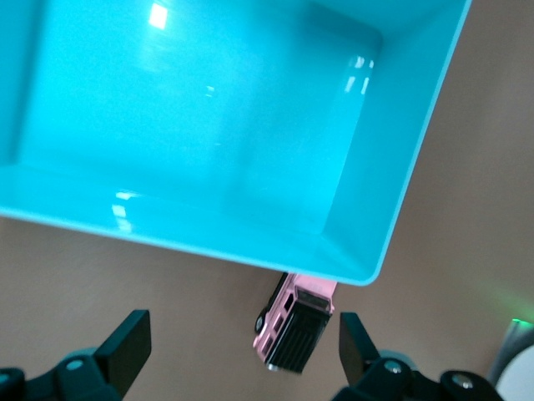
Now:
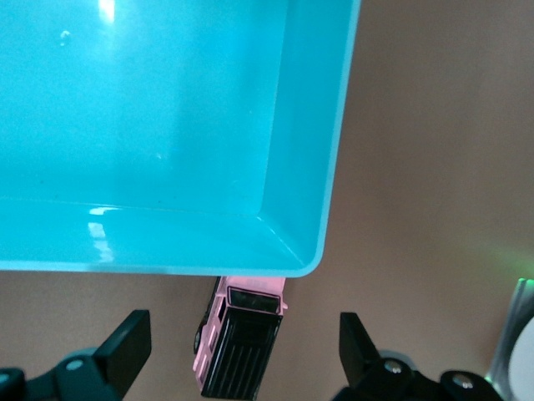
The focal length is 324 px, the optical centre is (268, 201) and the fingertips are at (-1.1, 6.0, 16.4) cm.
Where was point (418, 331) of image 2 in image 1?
[426, 347]
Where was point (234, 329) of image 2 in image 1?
[298, 317]
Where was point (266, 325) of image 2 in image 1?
[320, 318]
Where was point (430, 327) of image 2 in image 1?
[437, 345]
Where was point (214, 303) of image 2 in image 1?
[278, 296]
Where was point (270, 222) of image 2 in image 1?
[332, 241]
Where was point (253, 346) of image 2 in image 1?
[307, 332]
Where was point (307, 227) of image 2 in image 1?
[368, 251]
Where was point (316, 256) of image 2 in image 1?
[375, 273]
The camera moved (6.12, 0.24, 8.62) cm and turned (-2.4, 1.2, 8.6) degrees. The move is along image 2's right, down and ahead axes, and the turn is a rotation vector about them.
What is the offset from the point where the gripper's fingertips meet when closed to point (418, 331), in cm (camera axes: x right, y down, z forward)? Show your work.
Same point in image 1: (426, 347)
Lens distortion: small
Corrected for the turn = (426, 347) rotated by (2.4, -1.2, -8.6) degrees = (434, 306)
Shift in y = 306 − 331 = -25 px
Pixels from centre = 306 − 201 = 105 px
Depth = (focal length × move down − pixels from centre × move ahead) / shift = (324 × 0.24 − 105 × 8.62) / (-25) = (77.76 − 905.1) / (-25) = -827.34 / (-25) = 33.1 cm
Right of the camera = (x − centre x) × depth / focal length = (418 − 268) × 33.1 / 324 = 15.3 cm
Down from the camera = (y − centre y) × depth / focal length = (331 − 201) × 33.1 / 324 = 13.3 cm
From the fingertips = (right, down, depth) − fingertips = (15.3, 13.3, 33.1) − (-1.1, 6.0, 16.4) = (16.4, 7.3, 16.7) cm
Between the fingers? no
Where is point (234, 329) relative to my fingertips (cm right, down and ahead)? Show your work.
Same point in image 1: (298, 317)
Lens distortion: small
Corrected for the turn = (298, 317) rotated by (2.4, -1.2, -8.6) degrees = (307, 297)
Shift in x = 307 − 234 = 73 px
Pixels from centre = 307 − 268 = 39 px
Depth = (focal length × move right − pixels from centre × move ahead) / shift = (324 × 6.12 − 39 × 8.62) / 73 = (1982.88 − 336.18) / 73 = 1646.7 / 73 = 22.6 cm
Right of the camera = (x − centre x) × depth / focal length = (234 − 268) × 22.6 / 324 = -2.4 cm
Down from the camera = (y − centre y) × depth / focal length = (329 − 201) × 22.6 / 324 = 8.9 cm
From the fingertips = (right, down, depth) − fingertips = (-2.4, 8.9, 22.6) − (-1.1, 6.0, 16.4) = (-1.3, 2.9, 6.2) cm
Between the fingers? no
